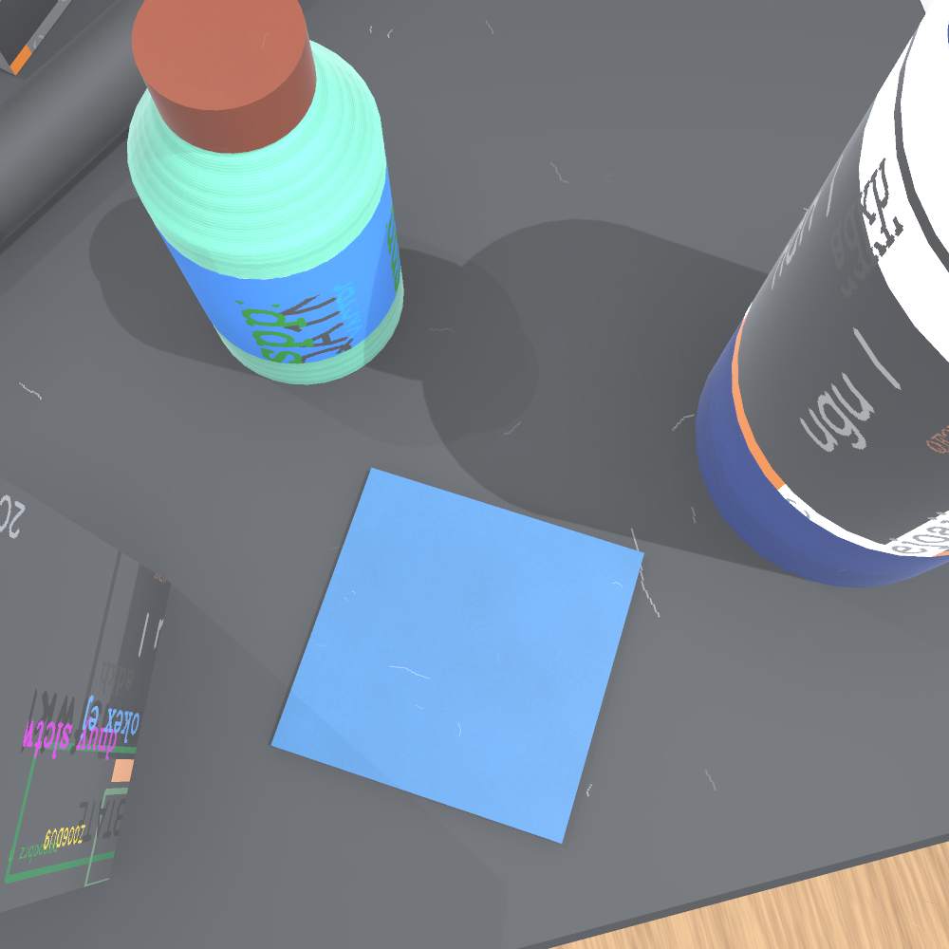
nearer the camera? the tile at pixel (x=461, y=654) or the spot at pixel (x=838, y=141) the tile at pixel (x=461, y=654)
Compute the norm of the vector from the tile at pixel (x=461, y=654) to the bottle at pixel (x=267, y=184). 11.8 centimeters
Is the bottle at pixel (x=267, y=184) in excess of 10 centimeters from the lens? yes
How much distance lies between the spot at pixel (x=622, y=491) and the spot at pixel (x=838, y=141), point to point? 11.9 centimeters
